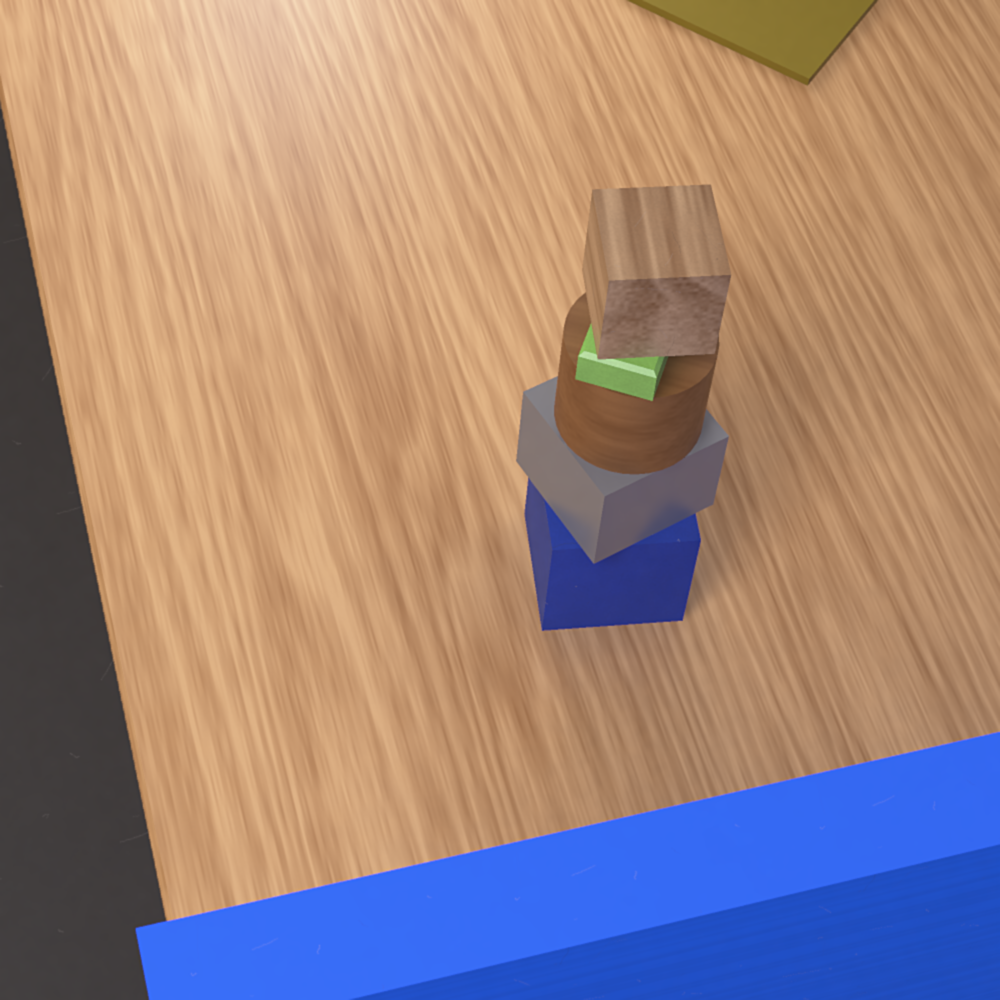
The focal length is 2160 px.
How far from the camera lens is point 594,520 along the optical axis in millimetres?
723

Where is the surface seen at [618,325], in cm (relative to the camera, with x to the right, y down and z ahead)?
(3.6, -5.3, 65.7)

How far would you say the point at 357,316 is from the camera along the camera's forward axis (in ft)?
2.841

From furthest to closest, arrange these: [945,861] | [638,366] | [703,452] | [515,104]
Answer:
[515,104], [703,452], [638,366], [945,861]

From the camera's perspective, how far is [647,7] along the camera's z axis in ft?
3.212

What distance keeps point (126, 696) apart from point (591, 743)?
0.164 metres

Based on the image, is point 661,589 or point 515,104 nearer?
point 661,589

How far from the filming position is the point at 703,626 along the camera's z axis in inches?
31.07

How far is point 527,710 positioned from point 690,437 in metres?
0.121

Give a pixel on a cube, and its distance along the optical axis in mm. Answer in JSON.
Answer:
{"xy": [655, 271], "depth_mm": 642}

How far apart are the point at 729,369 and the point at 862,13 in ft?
0.721

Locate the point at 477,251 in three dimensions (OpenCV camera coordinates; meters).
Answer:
(-0.009, -0.102, 0.890)

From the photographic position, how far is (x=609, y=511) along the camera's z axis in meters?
0.717

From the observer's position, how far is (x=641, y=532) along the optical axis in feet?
2.434

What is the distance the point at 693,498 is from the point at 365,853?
0.540 ft

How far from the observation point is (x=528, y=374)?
853 mm

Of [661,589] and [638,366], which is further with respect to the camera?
[661,589]

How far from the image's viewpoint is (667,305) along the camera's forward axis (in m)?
0.652
